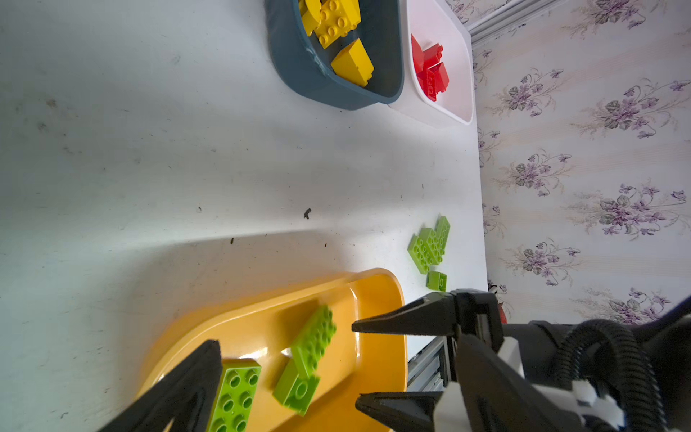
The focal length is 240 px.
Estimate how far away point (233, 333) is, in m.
0.208
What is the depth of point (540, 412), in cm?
6.0
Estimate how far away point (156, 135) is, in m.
0.178
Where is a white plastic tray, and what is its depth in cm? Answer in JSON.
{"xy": [428, 18], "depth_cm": 40.9}
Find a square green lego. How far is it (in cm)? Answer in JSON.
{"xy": [293, 392], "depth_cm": 22.6}
